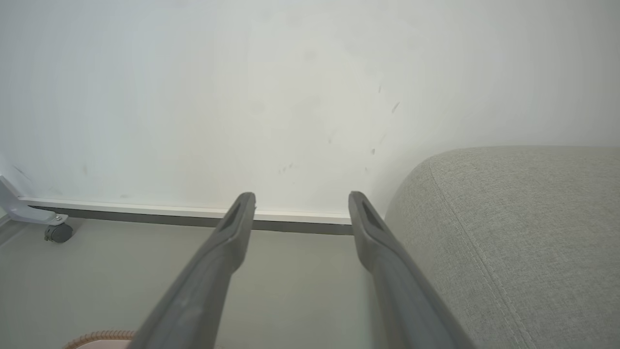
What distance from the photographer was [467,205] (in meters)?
0.239

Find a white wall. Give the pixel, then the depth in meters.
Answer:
(291, 72), 0.423 meters

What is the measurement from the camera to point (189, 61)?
433mm

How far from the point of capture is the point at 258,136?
1.643 feet

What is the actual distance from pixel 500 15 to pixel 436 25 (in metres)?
0.094

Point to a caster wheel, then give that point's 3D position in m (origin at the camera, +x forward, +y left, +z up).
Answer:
[58, 233], at (0.642, 0.729, -0.117)

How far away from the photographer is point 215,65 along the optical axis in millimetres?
432

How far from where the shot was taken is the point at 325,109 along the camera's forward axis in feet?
1.479

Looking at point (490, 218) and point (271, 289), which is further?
point (271, 289)

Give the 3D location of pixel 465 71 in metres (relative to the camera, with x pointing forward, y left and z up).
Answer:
(0.384, -0.259, 0.202)

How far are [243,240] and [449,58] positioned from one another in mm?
449

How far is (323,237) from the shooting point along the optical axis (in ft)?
2.076

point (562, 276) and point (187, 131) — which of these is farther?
point (187, 131)

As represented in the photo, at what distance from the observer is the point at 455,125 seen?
43.4cm

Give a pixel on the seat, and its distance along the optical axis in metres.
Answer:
[533, 217], 0.199 metres

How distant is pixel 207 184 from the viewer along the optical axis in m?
0.594

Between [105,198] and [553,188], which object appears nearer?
[553,188]

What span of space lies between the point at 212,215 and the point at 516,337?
63.9 centimetres

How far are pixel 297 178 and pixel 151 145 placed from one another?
35.6 centimetres

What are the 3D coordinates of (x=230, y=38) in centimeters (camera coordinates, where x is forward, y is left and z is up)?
(40.4, 14.1, 27.0)
